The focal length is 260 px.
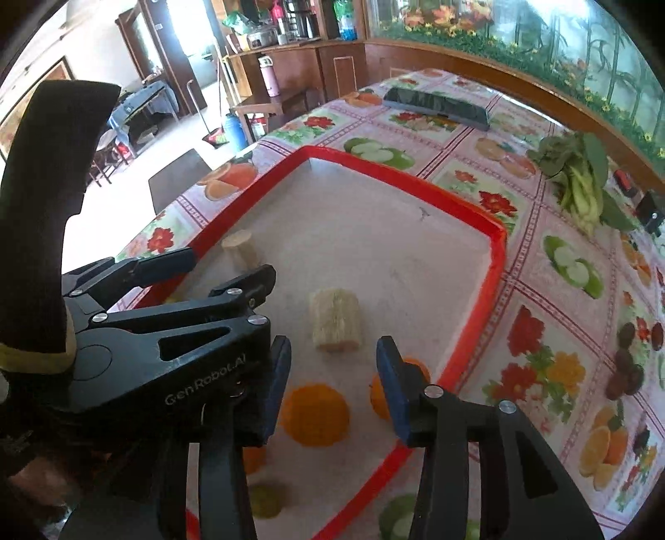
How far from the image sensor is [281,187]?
23.0 cm

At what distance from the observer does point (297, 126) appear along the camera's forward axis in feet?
0.961

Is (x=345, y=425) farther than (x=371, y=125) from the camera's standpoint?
No

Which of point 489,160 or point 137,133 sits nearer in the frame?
point 489,160

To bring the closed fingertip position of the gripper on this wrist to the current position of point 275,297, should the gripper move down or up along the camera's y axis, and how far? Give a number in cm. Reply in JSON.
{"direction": "up", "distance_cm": 2.2}

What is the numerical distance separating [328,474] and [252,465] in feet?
0.145

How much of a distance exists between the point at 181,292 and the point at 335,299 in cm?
13.3

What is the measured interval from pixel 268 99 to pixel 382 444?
1.496 metres

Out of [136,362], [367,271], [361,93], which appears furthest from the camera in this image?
[361,93]

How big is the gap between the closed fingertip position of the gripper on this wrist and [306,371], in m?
0.035

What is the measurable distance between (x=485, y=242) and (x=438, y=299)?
64mm

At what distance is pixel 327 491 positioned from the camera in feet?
0.364

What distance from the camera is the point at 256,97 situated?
116.7 centimetres

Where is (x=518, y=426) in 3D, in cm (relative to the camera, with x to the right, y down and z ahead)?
(6.1, 4.9, 5.5)

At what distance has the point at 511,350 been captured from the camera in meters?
0.139

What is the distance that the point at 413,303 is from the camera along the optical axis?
165mm

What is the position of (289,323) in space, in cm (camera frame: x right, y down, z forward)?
(-2.8, 3.1, 16.8)

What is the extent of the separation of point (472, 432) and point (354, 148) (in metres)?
0.283

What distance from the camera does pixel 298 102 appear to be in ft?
3.732

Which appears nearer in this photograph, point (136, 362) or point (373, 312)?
point (136, 362)

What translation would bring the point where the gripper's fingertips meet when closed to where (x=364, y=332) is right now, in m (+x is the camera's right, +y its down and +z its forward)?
(0.020, -0.001, 0.030)

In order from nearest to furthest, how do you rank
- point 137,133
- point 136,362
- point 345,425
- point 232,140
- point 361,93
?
1. point 136,362
2. point 345,425
3. point 361,93
4. point 232,140
5. point 137,133

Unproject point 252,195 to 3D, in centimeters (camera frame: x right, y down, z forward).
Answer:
(-6.9, -7.2, 21.0)

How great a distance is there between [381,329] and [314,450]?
0.087 meters

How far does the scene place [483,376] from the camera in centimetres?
13.5

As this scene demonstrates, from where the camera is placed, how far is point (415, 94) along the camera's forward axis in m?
0.316

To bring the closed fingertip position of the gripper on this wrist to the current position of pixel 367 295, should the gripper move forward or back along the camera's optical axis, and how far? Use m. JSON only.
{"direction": "forward", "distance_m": 0.043}
